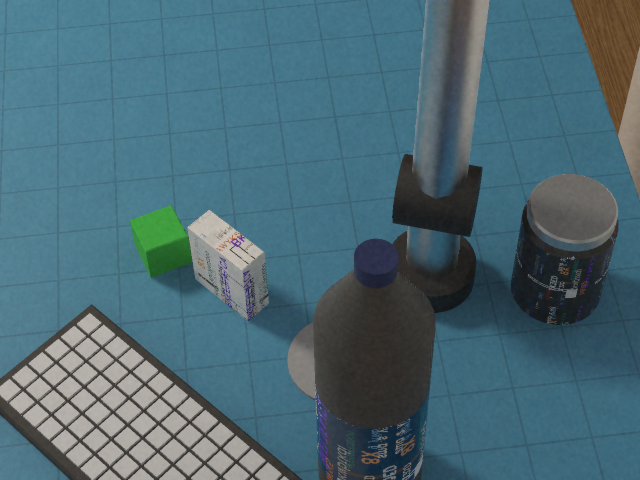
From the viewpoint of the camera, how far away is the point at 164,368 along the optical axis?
1.18 meters

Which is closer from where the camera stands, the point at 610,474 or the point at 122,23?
the point at 610,474

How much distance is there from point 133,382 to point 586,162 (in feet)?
1.67

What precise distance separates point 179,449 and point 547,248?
36.0 cm

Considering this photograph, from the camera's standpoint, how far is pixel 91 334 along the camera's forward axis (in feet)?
3.96

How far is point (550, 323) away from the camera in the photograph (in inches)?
47.84

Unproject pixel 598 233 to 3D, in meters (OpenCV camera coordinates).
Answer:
(0.237, -0.006, 1.126)

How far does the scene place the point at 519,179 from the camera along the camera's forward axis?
1329mm

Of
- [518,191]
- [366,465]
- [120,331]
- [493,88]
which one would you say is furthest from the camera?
[493,88]

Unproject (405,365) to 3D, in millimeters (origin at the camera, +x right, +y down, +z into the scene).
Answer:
(60, 88, 925)

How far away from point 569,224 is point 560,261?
33mm

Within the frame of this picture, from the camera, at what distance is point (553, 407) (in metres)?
1.17

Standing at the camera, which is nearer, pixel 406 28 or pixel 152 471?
pixel 152 471

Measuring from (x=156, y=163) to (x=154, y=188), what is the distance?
0.108ft

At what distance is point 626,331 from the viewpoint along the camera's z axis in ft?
3.99

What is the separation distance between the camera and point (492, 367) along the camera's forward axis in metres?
1.20

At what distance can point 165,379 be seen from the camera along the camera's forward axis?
1174 mm

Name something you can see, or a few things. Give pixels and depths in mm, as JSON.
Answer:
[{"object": "box", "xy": [229, 265], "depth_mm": 1179}, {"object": "jar", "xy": [564, 249], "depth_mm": 1131}]
